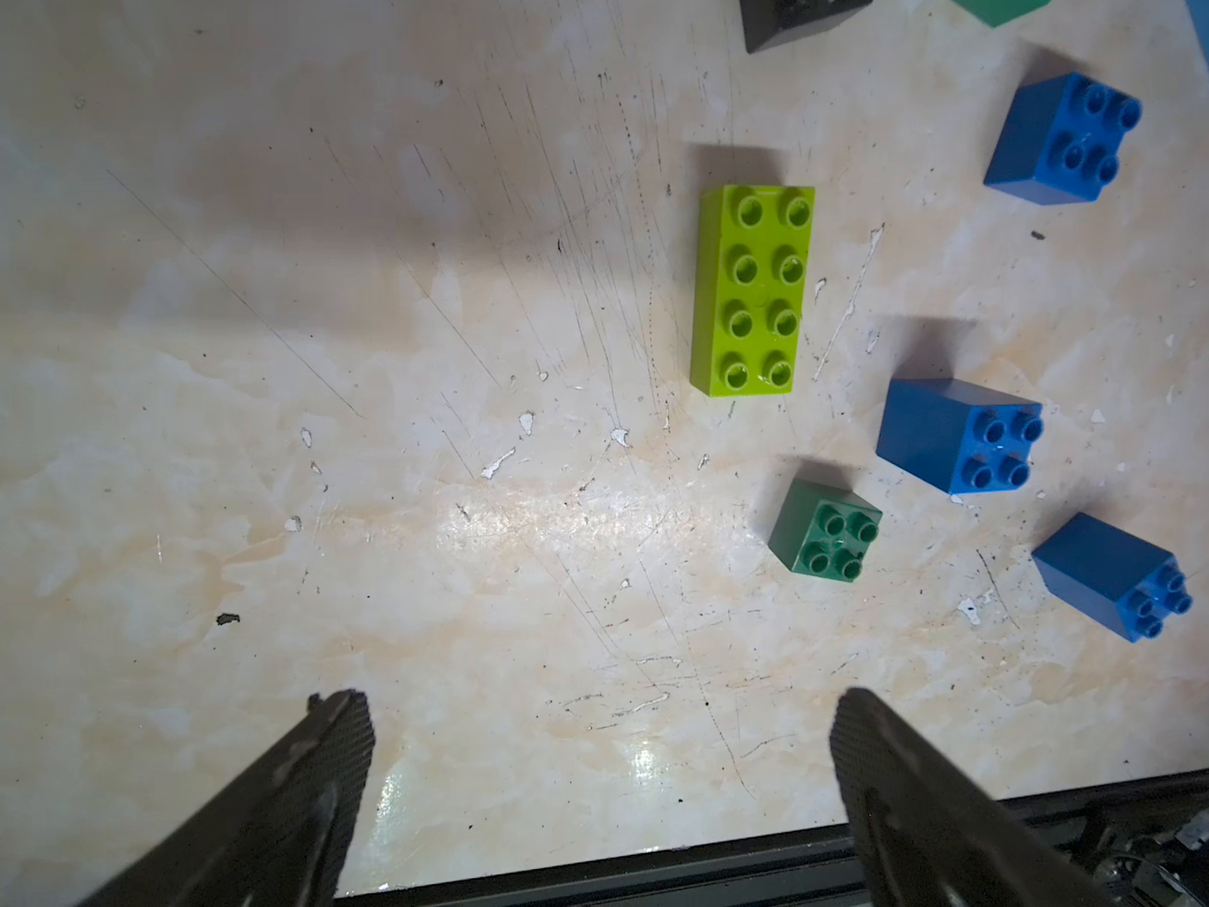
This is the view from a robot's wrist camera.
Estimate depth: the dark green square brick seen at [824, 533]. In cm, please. approximately 20.0 centimetres
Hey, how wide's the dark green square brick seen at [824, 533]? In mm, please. approximately 37 millimetres
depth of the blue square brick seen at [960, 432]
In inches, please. approximately 7.1 inches
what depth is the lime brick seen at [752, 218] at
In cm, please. approximately 15.8 centimetres
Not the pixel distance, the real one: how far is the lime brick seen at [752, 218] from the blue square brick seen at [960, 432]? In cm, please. approximately 10.4 centimetres
